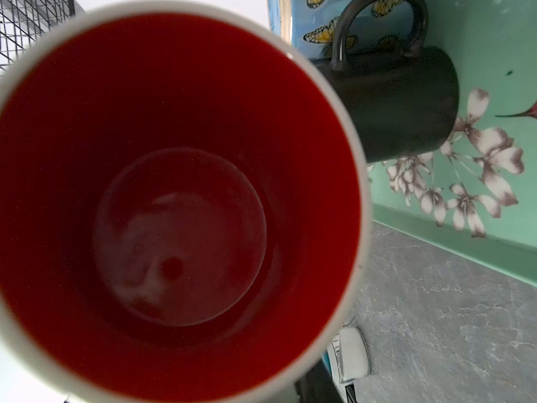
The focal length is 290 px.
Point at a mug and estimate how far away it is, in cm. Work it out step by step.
Pixel: (396, 86)
Endpoints: (352, 0), (433, 150)
Apparent span = sqrt((433 - 352)^2 + (150 - 0)^2) = 170 px
Physical span ≈ 12.2 cm
Distance from the camera = focal length * physical span / apparent span = 290 * 12.2 / 170 = 20.8 cm
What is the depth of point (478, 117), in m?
0.195
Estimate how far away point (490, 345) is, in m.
0.223
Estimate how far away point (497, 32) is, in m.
0.172
